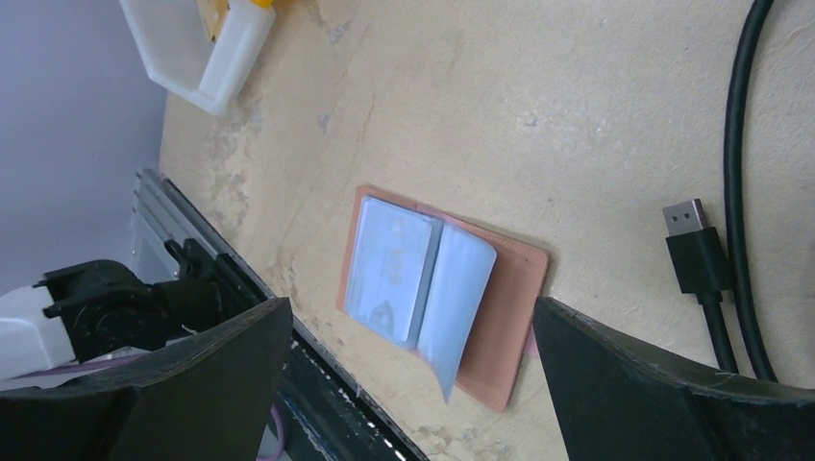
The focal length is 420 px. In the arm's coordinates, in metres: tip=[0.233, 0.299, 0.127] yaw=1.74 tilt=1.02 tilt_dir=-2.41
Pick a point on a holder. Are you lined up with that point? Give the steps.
Holder: at (509, 297)
Going straight down, the gripper lands at: (540, 282)
Error right in the image ≈ -0.018 m
Error up in the image ≈ -0.010 m
Image right, in the arm's axes = (cos(yaw), sin(yaw)) = (cos(1.74), sin(1.74)) = (-0.168, 0.986)
Image up, in the arm's axes = (-sin(yaw), cos(yaw)) = (-0.986, -0.168)
Move = error right × image right + error up × image up = -0.018 × (-0.168, 0.986) + (-0.010) × (-0.986, -0.168) = (0.013, -0.016) m
Goal = tip + move = (0.233, 0.299) + (0.013, -0.016) = (0.246, 0.283) m
Distance to move = √(0.013² + (-0.016)²) = 0.021 m
Lined up (within 0.02 m)? 0.021 ≥ 0.02, so no
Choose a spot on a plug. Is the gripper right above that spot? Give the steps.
Plug: at (697, 259)
Going straight down, the gripper lands at: (540, 282)
Error right in the image ≈ 0.075 m
Error up in the image ≈ 0.016 m
Image right, in the arm's axes = (cos(yaw), sin(yaw)) = (cos(1.74), sin(1.74)) = (-0.168, 0.986)
Image up, in the arm's axes = (-sin(yaw), cos(yaw)) = (-0.986, -0.168)
Move = error right × image right + error up × image up = 0.075 × (-0.168, 0.986) + 0.016 × (-0.986, -0.168) = (-0.028, 0.071) m
Goal = tip + move = (0.233, 0.299) + (-0.028, 0.071) = (0.205, 0.370) m
Distance to move = √((-0.028)² + 0.071²) = 0.076 m
Lined up (within 0.02 m)? 0.076 ≥ 0.02, so no
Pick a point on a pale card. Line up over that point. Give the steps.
Pale card: at (389, 265)
Going straight down, the gripper lands at: (540, 282)
Error right in the image ≈ -0.108 m
Error up in the image ≈ 0.004 m
Image right, in the arm's axes = (cos(yaw), sin(yaw)) = (cos(1.74), sin(1.74)) = (-0.168, 0.986)
Image up, in the arm's axes = (-sin(yaw), cos(yaw)) = (-0.986, -0.168)
Move = error right × image right + error up × image up = -0.108 × (-0.168, 0.986) + 0.004 × (-0.986, -0.168) = (0.014, -0.107) m
Goal = tip + move = (0.233, 0.299) + (0.014, -0.107) = (0.247, 0.192) m
Distance to move = √(0.014² + (-0.107)²) = 0.108 m
Lined up before the move (within 0.02 m)? 0.108 ≥ 0.02, so no
